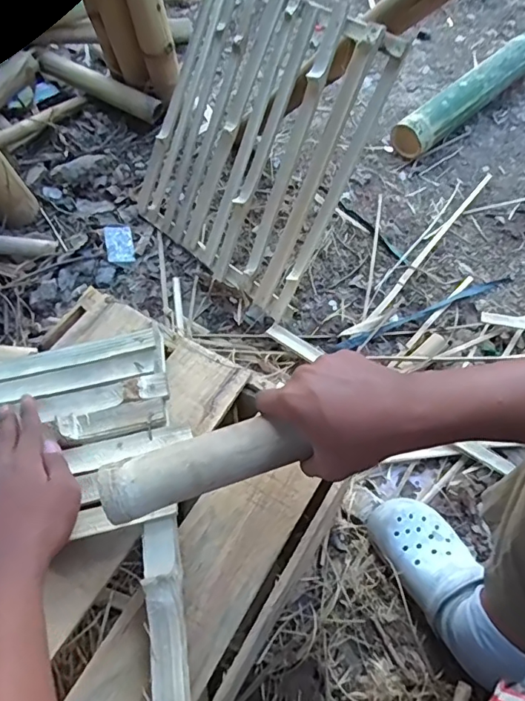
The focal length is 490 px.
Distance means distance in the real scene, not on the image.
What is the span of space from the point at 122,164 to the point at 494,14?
46.60 inches

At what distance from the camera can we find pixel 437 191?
1114 mm

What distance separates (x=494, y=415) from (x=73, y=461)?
0.369 meters

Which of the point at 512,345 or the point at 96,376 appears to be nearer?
the point at 96,376

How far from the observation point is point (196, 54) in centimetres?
95.9

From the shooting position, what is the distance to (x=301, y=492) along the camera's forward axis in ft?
1.540

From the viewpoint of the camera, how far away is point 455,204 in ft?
3.558

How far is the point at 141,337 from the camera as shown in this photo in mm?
521

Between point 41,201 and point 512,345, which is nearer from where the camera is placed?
point 512,345

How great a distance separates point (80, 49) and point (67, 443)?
4.834 ft

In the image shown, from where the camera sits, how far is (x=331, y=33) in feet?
2.468

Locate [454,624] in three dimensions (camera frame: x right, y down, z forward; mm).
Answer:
(244, 349, 626)

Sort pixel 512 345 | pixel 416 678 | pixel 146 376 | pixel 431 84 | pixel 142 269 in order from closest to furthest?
pixel 146 376 → pixel 416 678 → pixel 512 345 → pixel 142 269 → pixel 431 84

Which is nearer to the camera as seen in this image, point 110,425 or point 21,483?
point 21,483

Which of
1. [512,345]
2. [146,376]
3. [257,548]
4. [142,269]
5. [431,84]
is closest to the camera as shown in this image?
[257,548]

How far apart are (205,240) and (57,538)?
0.751 metres

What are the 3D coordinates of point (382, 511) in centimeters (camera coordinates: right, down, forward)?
(18.0, 24.1, 73.6)

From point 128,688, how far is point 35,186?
1.086m

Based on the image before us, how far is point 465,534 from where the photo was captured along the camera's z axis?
2.489 ft

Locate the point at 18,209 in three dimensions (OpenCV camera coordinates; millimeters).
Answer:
(-549, -317, 1102)

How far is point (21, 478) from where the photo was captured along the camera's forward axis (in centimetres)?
41.5

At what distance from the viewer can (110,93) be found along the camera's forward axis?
1.225 metres

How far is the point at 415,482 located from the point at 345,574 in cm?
18.6
